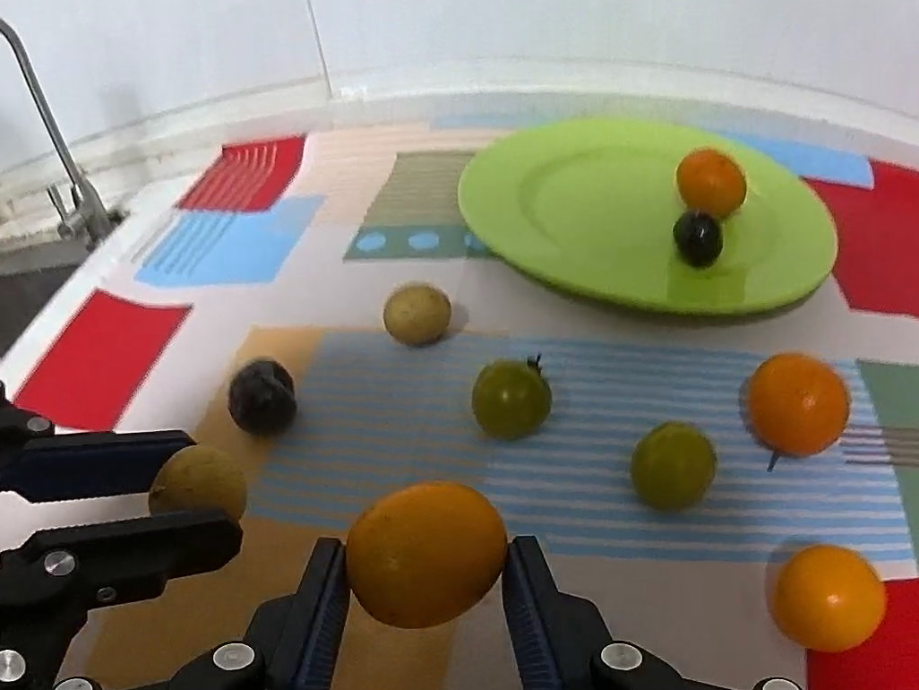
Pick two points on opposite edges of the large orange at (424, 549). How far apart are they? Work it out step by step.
True size: about 2.9 cm
Edges: (400, 490), (453, 619)
Size in pixels = sqrt((453 - 400)^2 + (619 - 490)^2) = 139 px
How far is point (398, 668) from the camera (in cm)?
15.1
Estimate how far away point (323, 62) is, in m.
0.372
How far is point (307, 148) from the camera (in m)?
0.396
